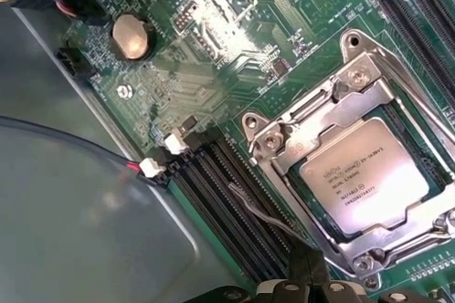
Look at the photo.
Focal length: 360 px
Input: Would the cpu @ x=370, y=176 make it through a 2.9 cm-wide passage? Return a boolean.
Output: false
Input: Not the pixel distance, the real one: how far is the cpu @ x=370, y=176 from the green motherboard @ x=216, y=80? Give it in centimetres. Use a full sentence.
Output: Measured point to point, the cpu @ x=370, y=176 and the green motherboard @ x=216, y=80 are 8.2 cm apart.
